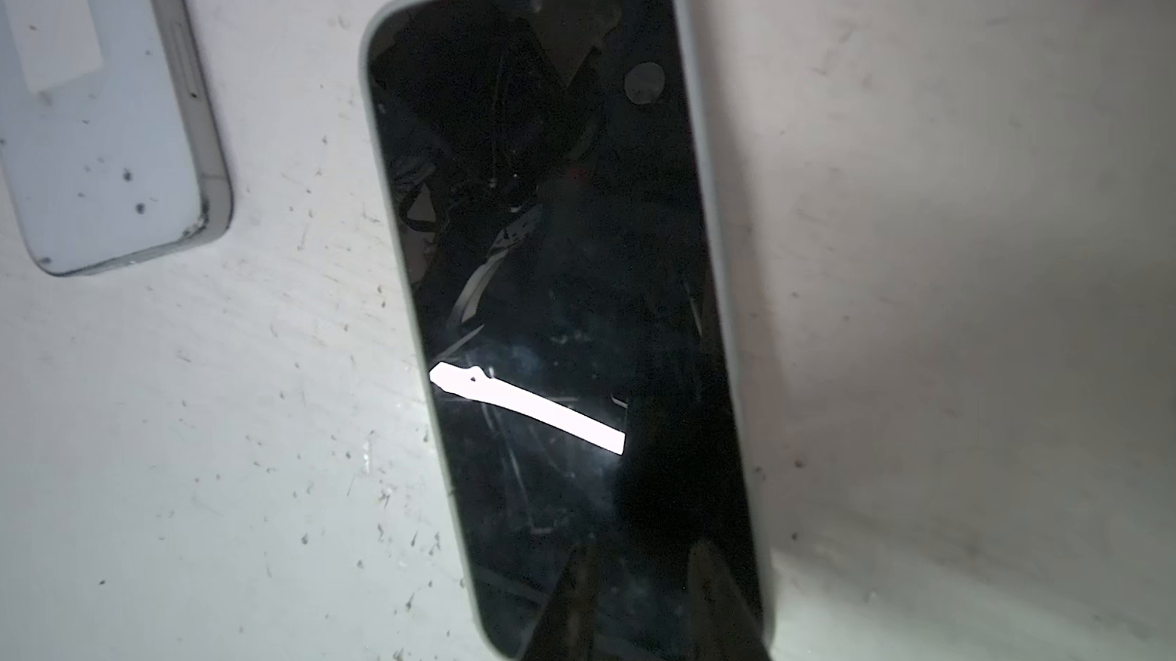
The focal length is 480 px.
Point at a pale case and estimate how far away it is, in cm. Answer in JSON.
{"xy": [553, 243], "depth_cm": 10.4}
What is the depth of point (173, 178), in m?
0.125
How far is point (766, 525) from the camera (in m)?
0.111
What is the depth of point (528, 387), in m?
0.109
